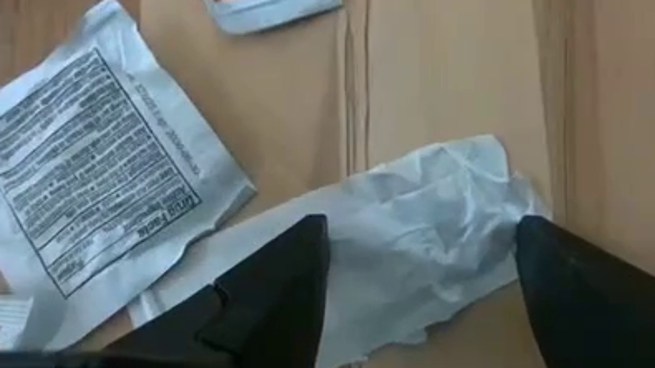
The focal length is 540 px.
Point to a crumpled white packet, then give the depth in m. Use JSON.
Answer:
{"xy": [413, 242], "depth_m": 0.102}

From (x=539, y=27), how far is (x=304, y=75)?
0.048 m

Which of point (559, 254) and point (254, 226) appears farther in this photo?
point (254, 226)

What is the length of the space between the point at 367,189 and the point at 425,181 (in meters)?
0.011

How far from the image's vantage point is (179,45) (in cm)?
11.0

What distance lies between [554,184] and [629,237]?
17 millimetres

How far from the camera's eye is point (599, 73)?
0.096 meters

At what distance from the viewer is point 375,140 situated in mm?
104

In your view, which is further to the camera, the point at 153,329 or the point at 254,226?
the point at 254,226

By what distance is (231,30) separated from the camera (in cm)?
10.8

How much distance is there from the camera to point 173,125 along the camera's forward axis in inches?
4.20

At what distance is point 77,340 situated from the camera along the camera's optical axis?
107 mm

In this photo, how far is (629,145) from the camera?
95 millimetres

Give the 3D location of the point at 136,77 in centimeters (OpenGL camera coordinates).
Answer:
(-3.7, 2.1, -10.8)

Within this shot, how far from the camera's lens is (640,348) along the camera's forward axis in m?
0.062

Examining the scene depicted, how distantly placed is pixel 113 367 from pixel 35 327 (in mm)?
84

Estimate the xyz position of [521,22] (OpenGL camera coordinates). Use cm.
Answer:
(3.8, 3.1, -10.0)
